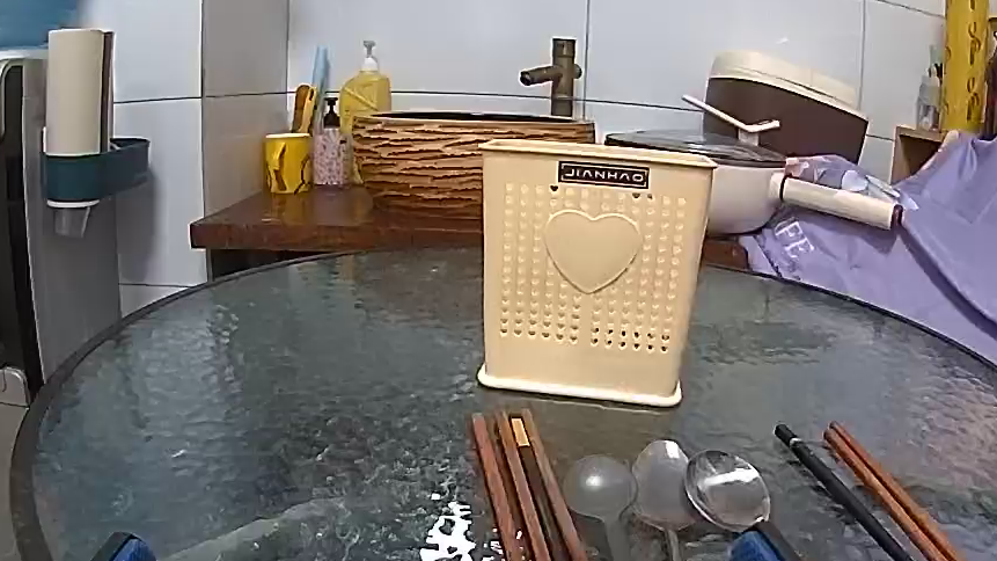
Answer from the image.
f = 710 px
i need the depth for the brown wooden chopstick @ x=482, y=436
Report lengths in m.
Approximately 0.392 metres.

Quick one: is the cream perforated utensil holder @ x=592, y=232 under 0.06 metres wide?
No.

Estimate depth: the cream perforated utensil holder @ x=592, y=232. Report lengths in m.
Approximately 0.416 metres.

